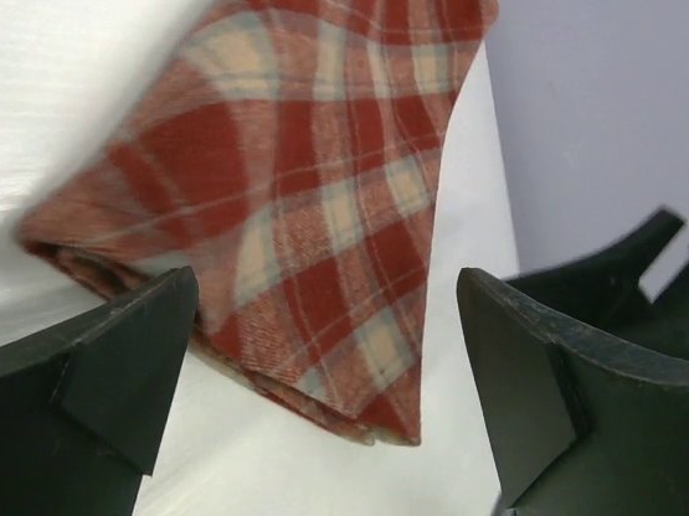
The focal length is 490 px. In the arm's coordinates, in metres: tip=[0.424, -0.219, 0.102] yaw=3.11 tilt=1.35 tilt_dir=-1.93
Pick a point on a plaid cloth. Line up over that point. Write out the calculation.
Plaid cloth: pixel (354, 14)
Where the gripper would land: (151, 301)
Offset right in the picture ≈ 0.090 m
Offset up in the picture ≈ 0.182 m
Picture right, in the arm's axes = (cos(yaw), sin(yaw)) = (cos(3.11), sin(3.11)) = (-1.000, 0.032)
Picture up, in the arm's axes = (-sin(yaw), cos(yaw)) = (-0.032, -1.000)
Move = offset right × picture right + offset up × picture up = 0.090 × (-1.000, 0.032) + 0.182 × (-0.032, -1.000) = (-0.096, -0.179) m
New position = tip + move = (0.424, -0.219) + (-0.096, -0.179) = (0.328, -0.398) m
Length of the move = √((-0.096)² + (-0.179)²) = 0.203 m
Lined up already (within 0.02 m)? 0.203 ≥ 0.02, so no
